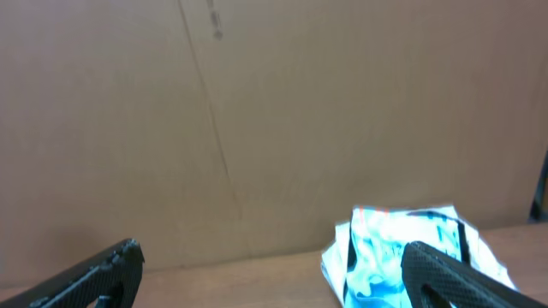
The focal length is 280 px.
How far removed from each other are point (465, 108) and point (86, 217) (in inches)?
33.15

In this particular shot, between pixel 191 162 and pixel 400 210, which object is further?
pixel 400 210

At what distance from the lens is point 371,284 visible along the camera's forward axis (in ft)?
1.316

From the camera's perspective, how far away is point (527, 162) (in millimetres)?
590

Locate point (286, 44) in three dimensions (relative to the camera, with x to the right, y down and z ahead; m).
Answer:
(0.026, -0.187, 0.476)

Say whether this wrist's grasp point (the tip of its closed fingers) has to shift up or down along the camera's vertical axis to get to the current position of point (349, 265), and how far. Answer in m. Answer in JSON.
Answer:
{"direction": "down", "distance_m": 0.152}

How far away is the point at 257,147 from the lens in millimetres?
560

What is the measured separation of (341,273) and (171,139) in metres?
0.408

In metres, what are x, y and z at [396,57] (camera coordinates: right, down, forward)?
(0.221, -0.169, 0.490)

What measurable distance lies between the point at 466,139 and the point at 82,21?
29.14 inches

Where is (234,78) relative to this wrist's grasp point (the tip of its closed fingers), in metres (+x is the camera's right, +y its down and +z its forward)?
(-0.067, -0.169, 0.403)

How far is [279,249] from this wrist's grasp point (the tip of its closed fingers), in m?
0.621

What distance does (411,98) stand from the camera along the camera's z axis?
523mm

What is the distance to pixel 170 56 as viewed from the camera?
0.479m

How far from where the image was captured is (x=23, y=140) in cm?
54.8

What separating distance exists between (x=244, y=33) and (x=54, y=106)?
38.2cm

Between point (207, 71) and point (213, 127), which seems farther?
point (213, 127)

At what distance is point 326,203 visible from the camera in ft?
2.044

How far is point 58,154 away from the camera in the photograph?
0.562m

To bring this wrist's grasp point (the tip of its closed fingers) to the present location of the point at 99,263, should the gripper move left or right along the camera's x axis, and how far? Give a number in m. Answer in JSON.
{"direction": "left", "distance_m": 0.045}

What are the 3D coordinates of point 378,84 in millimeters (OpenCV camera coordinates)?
(198, -126, 510)

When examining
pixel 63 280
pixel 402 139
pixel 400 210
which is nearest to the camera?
pixel 63 280

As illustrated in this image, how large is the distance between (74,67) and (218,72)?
25.2 cm

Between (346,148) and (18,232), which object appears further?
(18,232)

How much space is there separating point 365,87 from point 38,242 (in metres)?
0.832

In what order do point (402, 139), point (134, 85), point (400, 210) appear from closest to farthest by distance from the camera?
1. point (134, 85)
2. point (402, 139)
3. point (400, 210)

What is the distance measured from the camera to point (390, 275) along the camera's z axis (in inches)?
15.78
